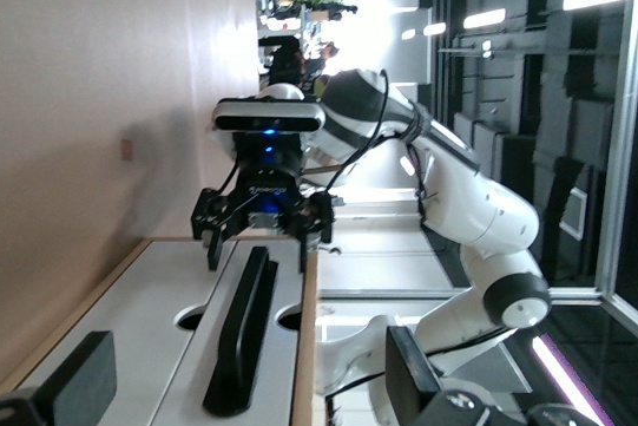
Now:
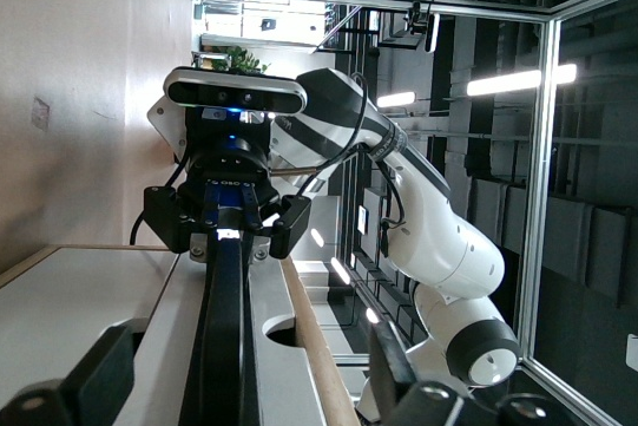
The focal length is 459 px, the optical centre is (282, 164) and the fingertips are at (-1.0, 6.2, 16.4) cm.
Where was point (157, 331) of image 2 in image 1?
[213, 311]
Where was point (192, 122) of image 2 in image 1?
[239, 138]
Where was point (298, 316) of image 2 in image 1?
[303, 304]
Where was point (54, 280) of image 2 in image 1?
[150, 269]
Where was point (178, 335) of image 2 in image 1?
[225, 315]
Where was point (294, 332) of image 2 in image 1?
[300, 315]
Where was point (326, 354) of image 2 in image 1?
[311, 335]
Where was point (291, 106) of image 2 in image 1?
[312, 126]
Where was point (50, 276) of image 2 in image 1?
[147, 267]
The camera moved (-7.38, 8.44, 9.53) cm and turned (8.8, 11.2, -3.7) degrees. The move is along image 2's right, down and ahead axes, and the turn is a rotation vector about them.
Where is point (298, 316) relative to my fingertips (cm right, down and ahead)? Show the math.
In image 1: (303, 304)
Lens distortion: small
Corrected for the turn = (303, 304) rotated by (-8.8, -11.2, 3.7) degrees = (199, 386)
Shift in x = 199 - 298 = -99 px
Pixels from centre = 199 - 282 = -83 px
Depth = (focal length * move right - pixels from centre * move ahead) / shift = (459 * (-7.38) - (-83) * 9.53) / (-99) = (-3387.42 - (-790.99)) / (-99) = -2596.43 / (-99) = 26.2 cm
Right of the camera = (x - centre x) * depth / focal length = (298 - 282) * 26.2 / 459 = 0.9 cm
Down from the camera = (y - centre y) * depth / focal length = (316 - 164) * 26.2 / 459 = 8.7 cm
From the fingertips = (right, down, depth) - fingertips = (0.9, 8.7, 26.2) - (-1.0, 6.2, 16.4) = (1.9, 2.5, 9.8) cm
If I closed now, would that point be between the fingertips? no
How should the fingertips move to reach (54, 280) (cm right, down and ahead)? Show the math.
In image 1: (150, 269)
Lens distortion: small
Corrected for the turn = (150, 269) rotated by (-8.8, -11.2, 3.7) degrees = (26, 346)
Shift in y = 346 - 280 = 66 px
Pixels from centre = 346 - 164 = 182 px
Depth = (focal length * move down - pixels from centre * move ahead) / shift = (459 * 8.44 - 182 * 9.53) / 66 = (3873.96 - 1734.46) / 66 = 2139.5 / 66 = 32.4 cm
Right of the camera = (x - centre x) * depth / focal length = (54 - 282) * 32.4 / 459 = -16.1 cm
Down from the camera = (y - centre y) * depth / focal length = (280 - 164) * 32.4 / 459 = 8.2 cm
From the fingertips = (right, down, depth) - fingertips = (-16.1, 8.2, 32.4) - (-1.0, 6.2, 16.4) = (-15.1, 2.0, 16.0) cm
If I closed now, would that point be between the fingertips? no
